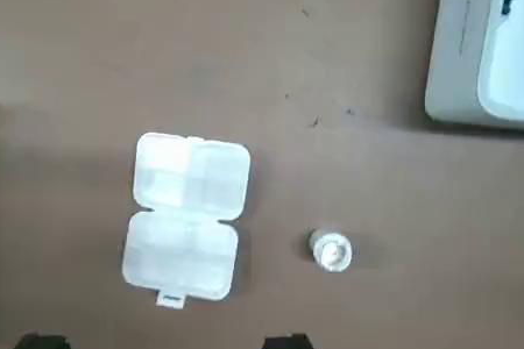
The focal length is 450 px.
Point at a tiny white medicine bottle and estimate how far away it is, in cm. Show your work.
Location: (331, 249)
Endpoints: (310, 248), (352, 254)
Size in the image = sqrt((352 - 310)**2 + (254 - 248)**2) = 42 px
Real size ~ 3.8 cm
Depth = focal length * real size / size in the image = 450 * 3.8 / 42 = 40.7 cm
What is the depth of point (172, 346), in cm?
48.2
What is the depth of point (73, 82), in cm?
45.6
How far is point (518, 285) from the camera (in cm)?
42.9
